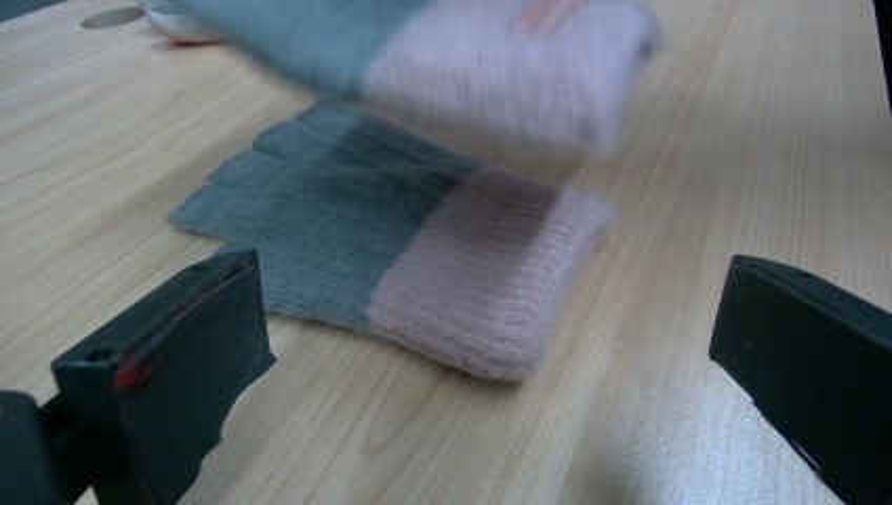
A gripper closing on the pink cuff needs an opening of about 53 mm.
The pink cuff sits 145 mm from the camera.
